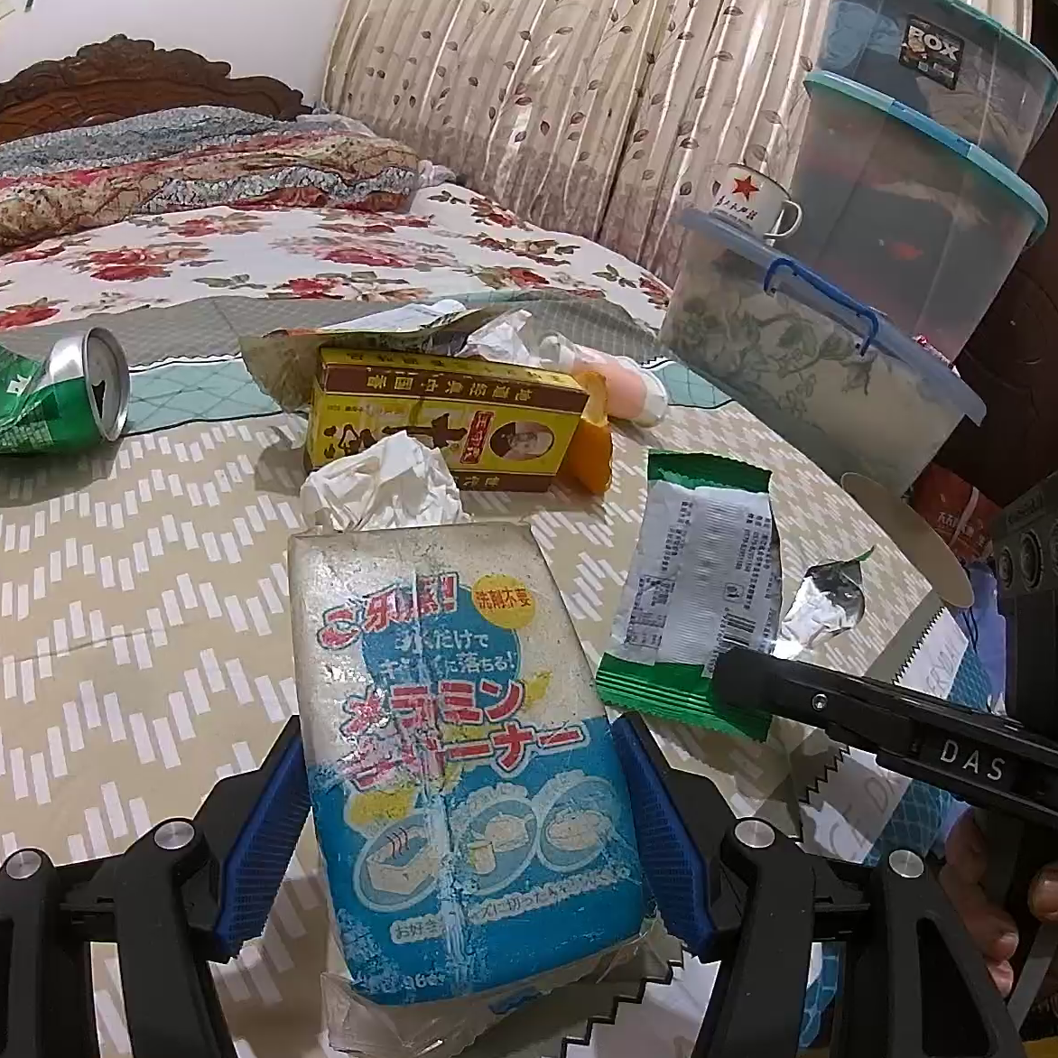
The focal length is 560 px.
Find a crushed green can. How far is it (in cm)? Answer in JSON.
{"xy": [22, 397], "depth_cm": 16.7}
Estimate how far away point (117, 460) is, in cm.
21.3
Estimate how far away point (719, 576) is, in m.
0.173
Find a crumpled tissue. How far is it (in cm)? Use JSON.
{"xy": [387, 483], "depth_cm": 17.2}
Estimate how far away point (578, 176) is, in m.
1.192
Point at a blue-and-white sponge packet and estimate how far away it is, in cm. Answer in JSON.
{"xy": [455, 745], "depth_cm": 9.8}
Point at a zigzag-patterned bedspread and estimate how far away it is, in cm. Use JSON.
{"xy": [31, 636], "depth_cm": 14.2}
